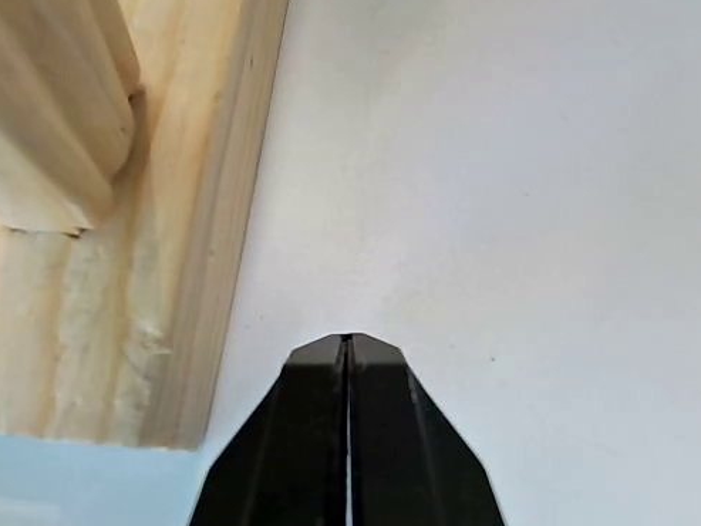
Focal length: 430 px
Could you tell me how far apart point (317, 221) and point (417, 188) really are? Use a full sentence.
Going straight from point (317, 221) to point (417, 188) covers 3.3 cm.
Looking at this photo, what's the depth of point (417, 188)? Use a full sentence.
The range from the camera to point (417, 188) is 13.8 cm.
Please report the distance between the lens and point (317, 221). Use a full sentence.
The photo places point (317, 221) at a depth of 13.3 cm.
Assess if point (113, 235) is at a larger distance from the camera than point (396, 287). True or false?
False
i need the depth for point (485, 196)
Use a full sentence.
In this image, the depth of point (485, 196) is roughly 13.7 cm.
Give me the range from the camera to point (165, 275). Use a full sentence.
Point (165, 275) is at a depth of 9.6 cm.
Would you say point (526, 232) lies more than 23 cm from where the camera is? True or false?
False
